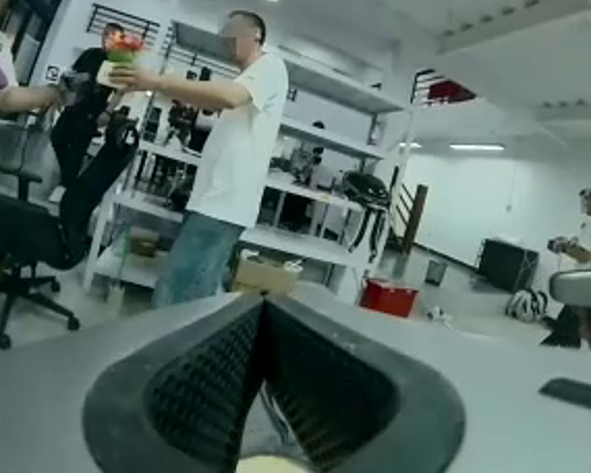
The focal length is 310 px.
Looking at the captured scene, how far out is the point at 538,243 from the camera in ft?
15.06

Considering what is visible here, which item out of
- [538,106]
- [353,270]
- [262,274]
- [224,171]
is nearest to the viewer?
[224,171]

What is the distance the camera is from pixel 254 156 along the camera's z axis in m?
1.31

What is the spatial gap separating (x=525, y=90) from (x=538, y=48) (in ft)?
3.38

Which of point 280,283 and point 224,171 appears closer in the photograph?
point 224,171

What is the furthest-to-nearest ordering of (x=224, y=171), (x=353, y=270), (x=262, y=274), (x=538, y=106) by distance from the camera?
(x=538, y=106), (x=353, y=270), (x=262, y=274), (x=224, y=171)

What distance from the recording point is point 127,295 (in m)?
1.87

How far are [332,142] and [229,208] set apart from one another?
1.11 m

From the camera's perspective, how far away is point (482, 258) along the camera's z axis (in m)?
5.07

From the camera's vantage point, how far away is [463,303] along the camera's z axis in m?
4.00

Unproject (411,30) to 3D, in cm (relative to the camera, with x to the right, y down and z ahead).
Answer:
(120.1, -192.2, 254.0)

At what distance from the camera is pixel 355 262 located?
2390 millimetres

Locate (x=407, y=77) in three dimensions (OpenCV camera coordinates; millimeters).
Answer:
(1110, -1446, 2661)

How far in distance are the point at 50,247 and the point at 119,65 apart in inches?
36.38

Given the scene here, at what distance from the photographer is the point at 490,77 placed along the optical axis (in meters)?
3.04

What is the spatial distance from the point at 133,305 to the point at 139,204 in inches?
24.70

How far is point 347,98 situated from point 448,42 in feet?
4.34

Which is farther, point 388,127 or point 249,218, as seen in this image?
point 388,127

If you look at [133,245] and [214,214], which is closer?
[214,214]

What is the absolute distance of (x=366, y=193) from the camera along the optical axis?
2.23 meters

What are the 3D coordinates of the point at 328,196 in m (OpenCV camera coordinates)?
(0.231, -0.272, 2.160)

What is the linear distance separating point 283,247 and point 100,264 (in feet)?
3.91

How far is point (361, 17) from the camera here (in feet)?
7.76
